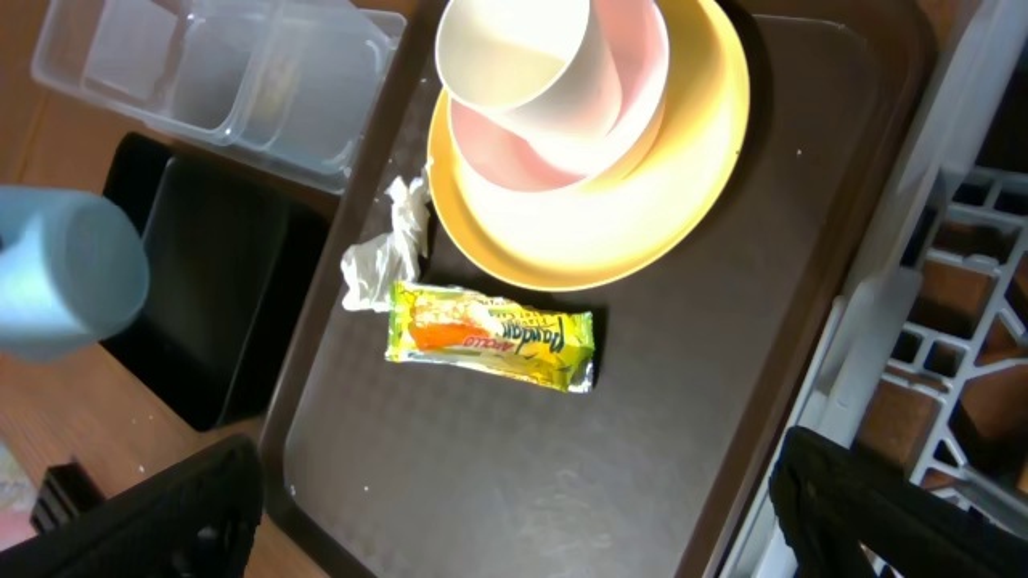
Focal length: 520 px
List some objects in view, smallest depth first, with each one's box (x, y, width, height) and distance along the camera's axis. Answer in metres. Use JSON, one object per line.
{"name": "white cup", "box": [435, 0, 187, 141], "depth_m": 0.225}
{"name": "pink bowl", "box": [450, 0, 220, 193], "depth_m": 0.243}
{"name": "yellow bowl", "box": [429, 0, 321, 291], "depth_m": 0.286}
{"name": "yellow snack packet", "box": [386, 281, 208, 112], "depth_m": 0.311}
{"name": "light blue cup", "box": [0, 186, 149, 175], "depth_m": 0.314}
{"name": "clear plastic container", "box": [32, 0, 374, 193], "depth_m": 0.319}
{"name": "crumpled white tissue", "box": [341, 175, 89, 138], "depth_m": 0.323}
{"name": "dark brown tray", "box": [262, 0, 671, 578], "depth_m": 0.342}
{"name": "black plastic container", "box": [103, 133, 225, 297], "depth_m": 0.440}

